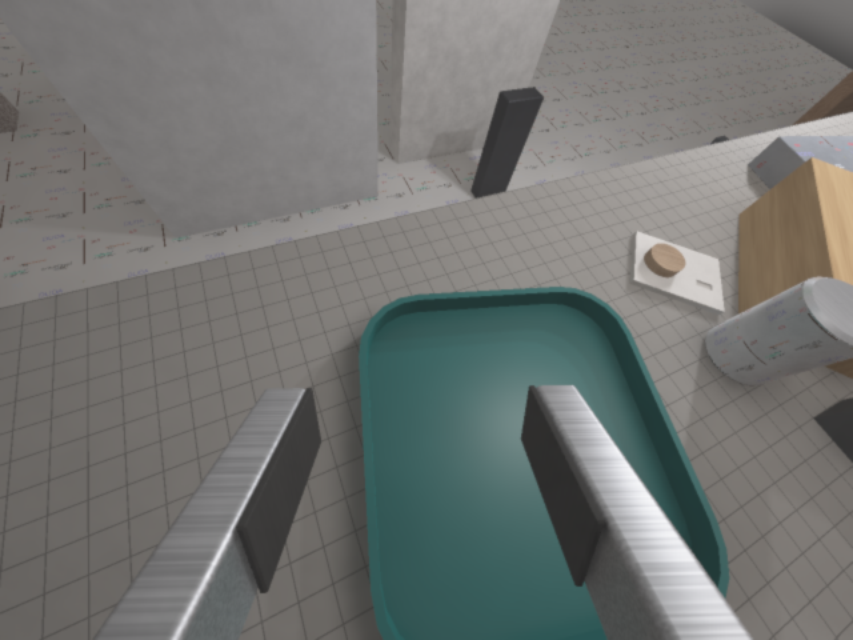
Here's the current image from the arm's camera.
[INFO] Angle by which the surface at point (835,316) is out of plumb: 89 deg
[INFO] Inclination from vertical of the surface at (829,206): 90 deg
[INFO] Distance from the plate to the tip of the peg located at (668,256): 14 millimeters
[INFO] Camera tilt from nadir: 29 deg
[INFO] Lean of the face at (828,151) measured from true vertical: 90 deg
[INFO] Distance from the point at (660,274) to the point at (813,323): 149 millimeters
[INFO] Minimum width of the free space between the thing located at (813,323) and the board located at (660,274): 17 millimeters
